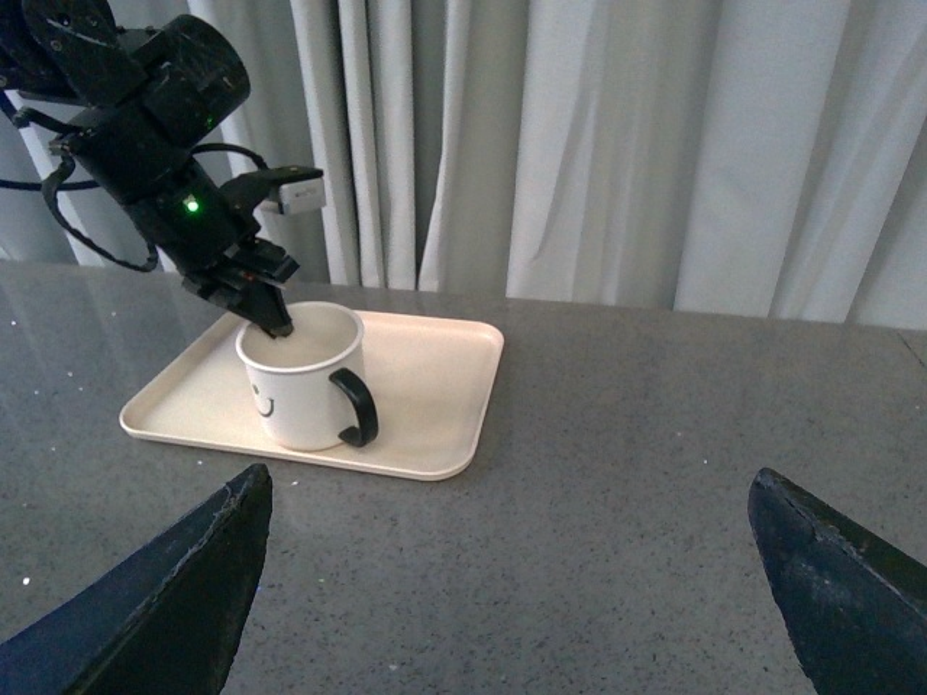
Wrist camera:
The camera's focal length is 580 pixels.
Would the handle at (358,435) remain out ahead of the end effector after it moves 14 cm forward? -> Yes
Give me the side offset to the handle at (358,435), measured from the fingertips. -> Roughly 90 mm to the left for the handle at (358,435).
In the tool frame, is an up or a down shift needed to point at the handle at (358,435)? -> In the tool frame, pointing straight at the handle at (358,435) requires the gripper to move down.
